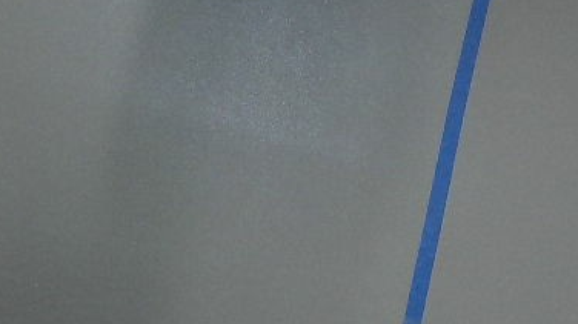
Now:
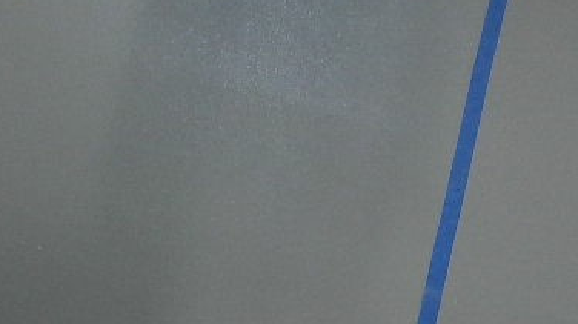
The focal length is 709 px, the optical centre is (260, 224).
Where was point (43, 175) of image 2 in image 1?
[40, 215]
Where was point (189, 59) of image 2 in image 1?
[178, 102]
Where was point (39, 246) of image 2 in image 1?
[36, 283]
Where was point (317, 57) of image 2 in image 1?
[300, 99]
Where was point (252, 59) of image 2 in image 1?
[238, 101]
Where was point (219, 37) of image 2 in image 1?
[206, 81]
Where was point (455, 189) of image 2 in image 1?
[433, 223]
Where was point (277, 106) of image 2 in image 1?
[262, 146]
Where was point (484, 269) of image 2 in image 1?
[462, 299]
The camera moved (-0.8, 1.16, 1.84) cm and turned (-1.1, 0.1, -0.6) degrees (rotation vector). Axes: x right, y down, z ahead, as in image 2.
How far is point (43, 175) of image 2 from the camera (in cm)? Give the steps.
In image 1: (40, 215)
Lens distortion: small
Corrected for the turn = (40, 215) rotated by (1.1, -0.1, 0.6) degrees = (39, 199)
Shift in y = 199 − 175 = 24 px
Pixels from centre = 199 − 224 = -25 px
Depth = (focal length × move down − pixels from centre × move ahead) / shift = (709 × 1.16 − (-25) × 1.84) / 24 = (822.44 − (-46)) / 24 = 868.44 / 24 = 36.2 cm
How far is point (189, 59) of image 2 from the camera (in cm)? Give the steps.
In image 1: (178, 102)
Lens distortion: small
Corrected for the turn = (178, 102) rotated by (1.1, -0.1, 0.6) degrees = (178, 87)
Shift in y = 87 − 59 = 28 px
Pixels from centre = 87 − 224 = -137 px
Depth = (focal length × move down − pixels from centre × move ahead) / shift = (709 × 1.16 − (-137) × 1.84) / 28 = (822.44 − (-252.08)) / 28 = 1074.52 / 28 = 38.4 cm
